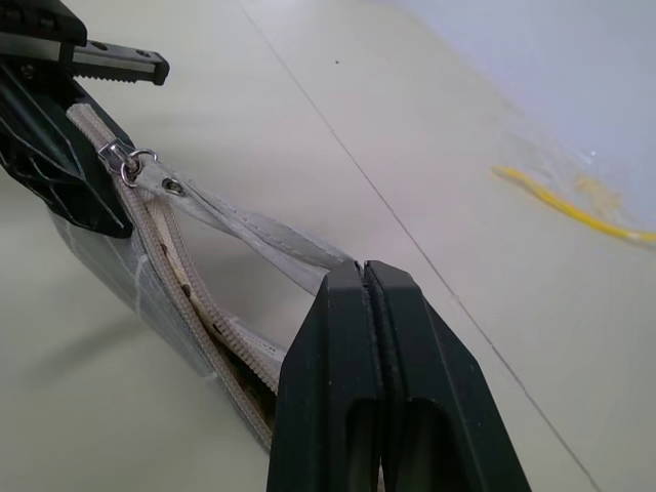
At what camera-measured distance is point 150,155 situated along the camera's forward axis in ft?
0.398

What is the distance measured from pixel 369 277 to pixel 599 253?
0.450 m

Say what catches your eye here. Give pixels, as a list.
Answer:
- pale zipper cord [246, 227]

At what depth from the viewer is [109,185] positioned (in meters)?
0.118

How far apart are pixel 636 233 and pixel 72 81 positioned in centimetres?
58.0

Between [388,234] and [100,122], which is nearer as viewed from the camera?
[100,122]

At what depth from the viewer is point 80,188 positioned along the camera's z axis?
0.115 m

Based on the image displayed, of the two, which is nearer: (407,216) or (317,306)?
(317,306)

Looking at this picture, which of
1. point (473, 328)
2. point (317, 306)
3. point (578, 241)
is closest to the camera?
point (317, 306)

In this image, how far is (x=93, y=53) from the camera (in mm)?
151

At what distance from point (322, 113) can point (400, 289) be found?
15.09 inches

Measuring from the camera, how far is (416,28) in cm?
70.4

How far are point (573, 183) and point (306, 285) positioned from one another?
528 mm

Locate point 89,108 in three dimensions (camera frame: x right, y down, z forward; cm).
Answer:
(-7.2, -4.3, 12.3)

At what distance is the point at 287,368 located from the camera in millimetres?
65

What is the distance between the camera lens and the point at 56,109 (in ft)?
0.408

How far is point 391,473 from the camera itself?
0.212ft

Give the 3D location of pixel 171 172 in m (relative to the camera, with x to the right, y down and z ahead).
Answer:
(-0.044, -0.022, 0.118)
